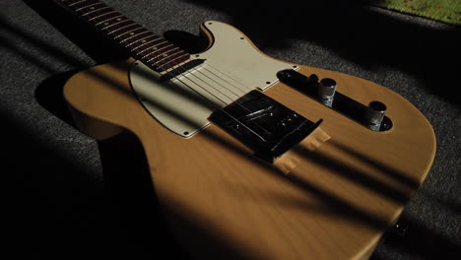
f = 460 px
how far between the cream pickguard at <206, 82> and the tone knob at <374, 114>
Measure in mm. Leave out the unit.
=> 169
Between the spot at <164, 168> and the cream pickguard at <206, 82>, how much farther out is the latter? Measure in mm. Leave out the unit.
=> 81
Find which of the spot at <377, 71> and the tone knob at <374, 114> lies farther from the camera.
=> spot at <377, 71>
